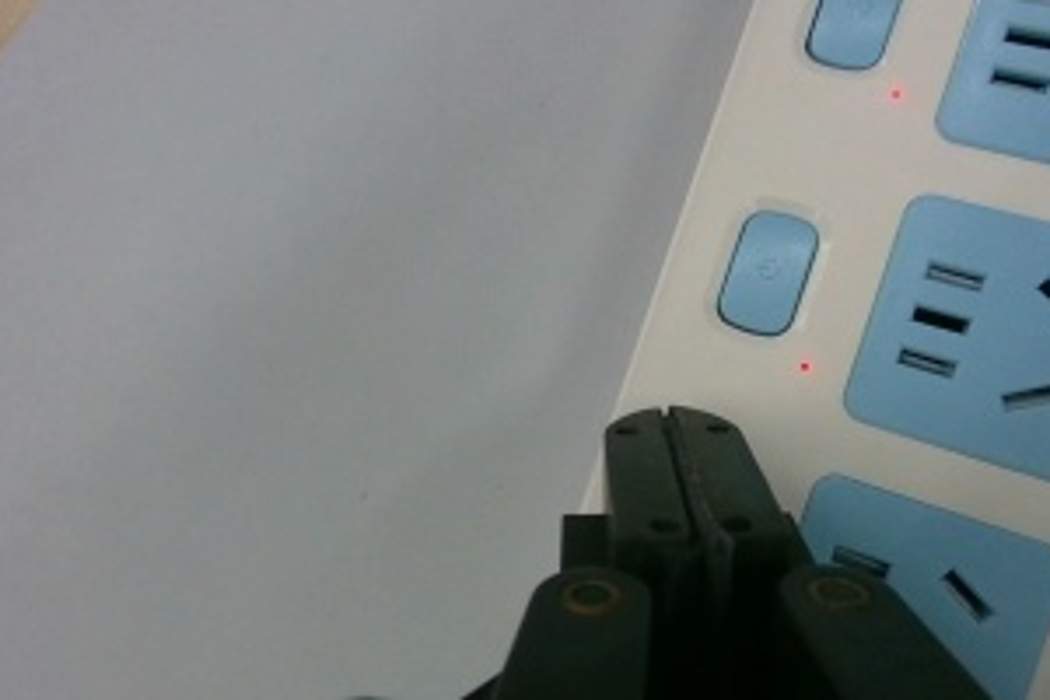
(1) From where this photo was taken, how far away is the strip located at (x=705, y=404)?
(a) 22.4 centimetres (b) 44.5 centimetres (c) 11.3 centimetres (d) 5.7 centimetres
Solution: (c) 11.3 centimetres
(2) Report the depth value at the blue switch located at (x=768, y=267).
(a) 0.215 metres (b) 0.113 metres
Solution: (b) 0.113 metres
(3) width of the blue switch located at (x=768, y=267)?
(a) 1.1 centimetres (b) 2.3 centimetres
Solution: (a) 1.1 centimetres
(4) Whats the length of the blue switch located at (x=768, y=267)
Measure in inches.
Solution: 0.7 inches
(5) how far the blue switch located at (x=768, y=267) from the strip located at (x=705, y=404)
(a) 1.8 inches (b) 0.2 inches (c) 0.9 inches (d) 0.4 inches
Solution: (c) 0.9 inches
